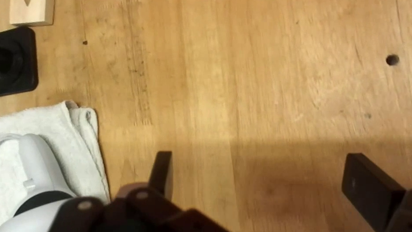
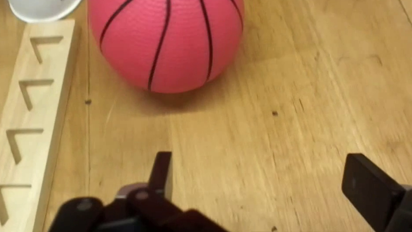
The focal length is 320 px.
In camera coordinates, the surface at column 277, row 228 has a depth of 24.0 cm.
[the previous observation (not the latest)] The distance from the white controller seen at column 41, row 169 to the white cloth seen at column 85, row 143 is 5.1 cm.
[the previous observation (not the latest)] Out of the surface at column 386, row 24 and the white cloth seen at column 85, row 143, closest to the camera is the surface at column 386, row 24.
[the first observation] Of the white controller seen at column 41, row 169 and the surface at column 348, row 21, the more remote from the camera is the white controller seen at column 41, row 169.
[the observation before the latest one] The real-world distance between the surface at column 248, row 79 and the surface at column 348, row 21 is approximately 9.7 cm.
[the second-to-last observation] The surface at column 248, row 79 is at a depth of 30.4 cm.
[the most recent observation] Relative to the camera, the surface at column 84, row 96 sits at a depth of 30.3 cm.
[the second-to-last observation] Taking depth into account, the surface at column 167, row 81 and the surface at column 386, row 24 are 20.3 cm apart.
